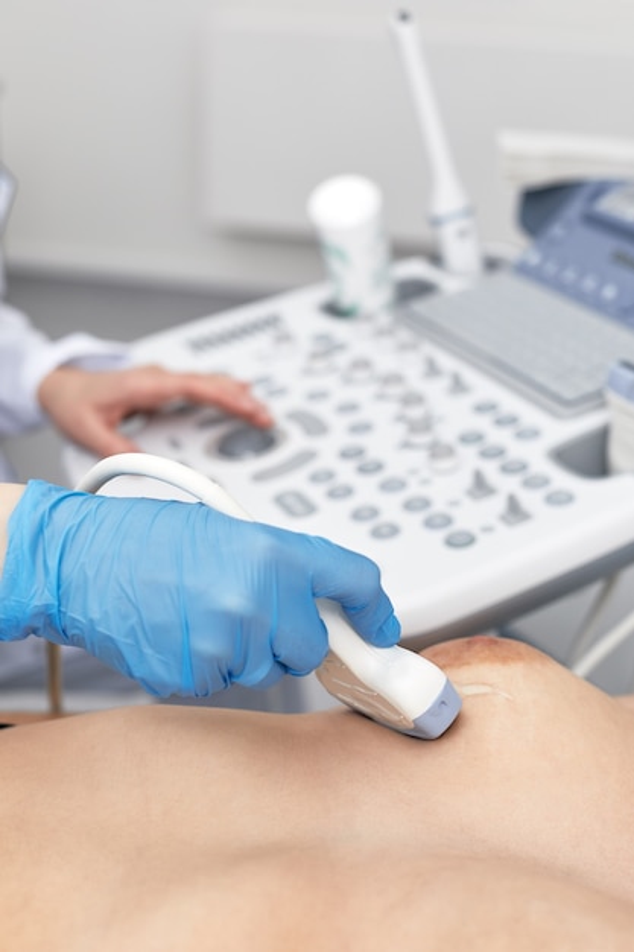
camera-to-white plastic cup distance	1.5 m
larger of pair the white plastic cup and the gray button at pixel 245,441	the white plastic cup
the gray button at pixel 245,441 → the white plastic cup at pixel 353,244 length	0.2 m
